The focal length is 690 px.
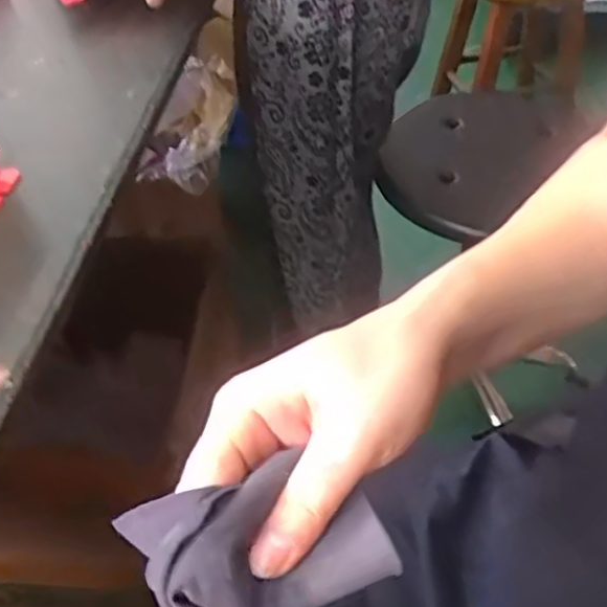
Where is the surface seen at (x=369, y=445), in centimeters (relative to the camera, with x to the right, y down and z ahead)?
(2.2, 4.8, 23.0)

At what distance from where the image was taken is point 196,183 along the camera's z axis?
4.517 ft

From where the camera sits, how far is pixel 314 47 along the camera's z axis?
72.1 cm

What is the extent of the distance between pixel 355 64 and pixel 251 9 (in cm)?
11.8

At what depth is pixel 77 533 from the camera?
75.5cm

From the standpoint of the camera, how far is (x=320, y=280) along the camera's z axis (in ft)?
3.135

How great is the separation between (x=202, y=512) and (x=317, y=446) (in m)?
0.044

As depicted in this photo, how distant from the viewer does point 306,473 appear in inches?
9.04

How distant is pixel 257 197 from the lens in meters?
1.496

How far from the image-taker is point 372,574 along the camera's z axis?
222mm

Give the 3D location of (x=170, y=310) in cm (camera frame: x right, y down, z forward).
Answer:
(-19.1, 1.1, 98.7)

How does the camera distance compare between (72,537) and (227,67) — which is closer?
(72,537)

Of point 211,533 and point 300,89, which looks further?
point 300,89

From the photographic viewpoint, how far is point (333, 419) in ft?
0.774

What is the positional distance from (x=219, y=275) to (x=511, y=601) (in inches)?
29.17

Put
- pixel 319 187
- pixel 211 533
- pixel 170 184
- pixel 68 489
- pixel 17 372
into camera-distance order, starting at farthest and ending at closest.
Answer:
1. pixel 170 184
2. pixel 319 187
3. pixel 68 489
4. pixel 17 372
5. pixel 211 533

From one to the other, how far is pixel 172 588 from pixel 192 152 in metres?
1.251

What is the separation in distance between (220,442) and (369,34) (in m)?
0.595

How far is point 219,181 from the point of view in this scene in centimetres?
143.8

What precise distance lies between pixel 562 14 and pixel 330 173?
40.30 inches

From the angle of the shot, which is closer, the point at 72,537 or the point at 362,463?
the point at 362,463

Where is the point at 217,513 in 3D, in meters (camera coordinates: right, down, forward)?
(-0.028, 0.068, 0.219)

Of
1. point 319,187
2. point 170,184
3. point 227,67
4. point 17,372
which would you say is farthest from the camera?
point 227,67
